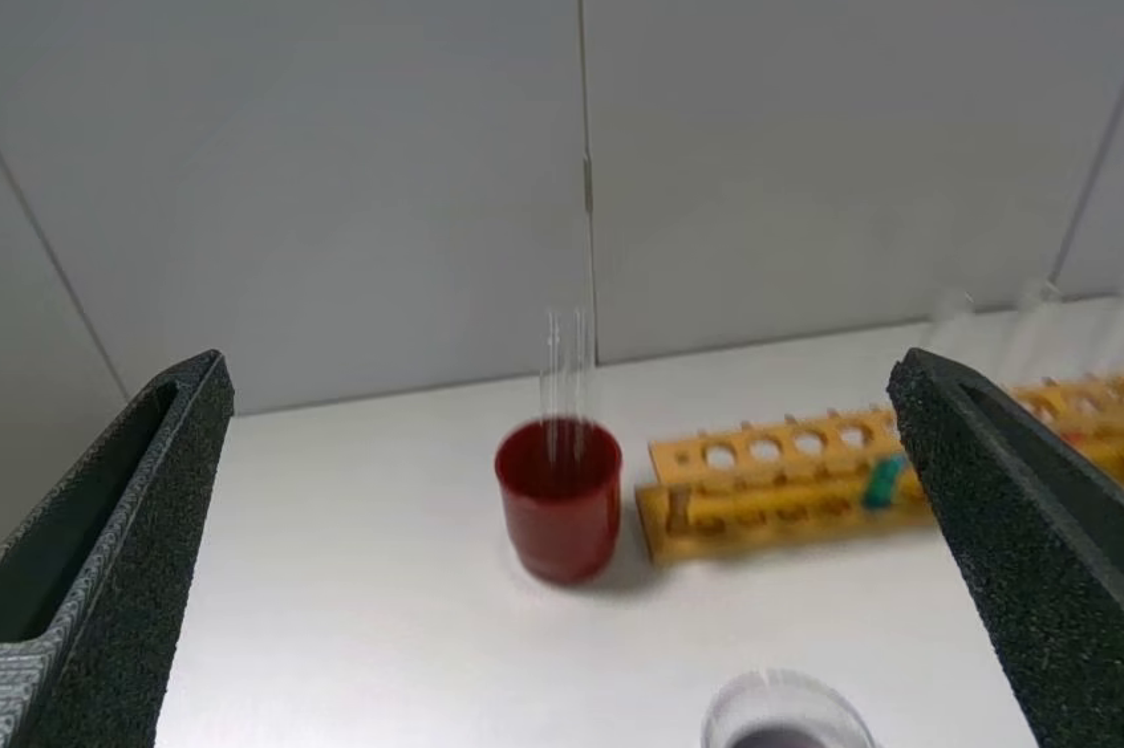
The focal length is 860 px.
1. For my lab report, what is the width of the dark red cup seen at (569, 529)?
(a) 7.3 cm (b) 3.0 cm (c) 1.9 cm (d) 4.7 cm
a
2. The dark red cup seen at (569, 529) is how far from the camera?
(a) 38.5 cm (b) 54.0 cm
b
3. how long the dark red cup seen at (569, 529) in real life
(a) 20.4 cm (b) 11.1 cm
b
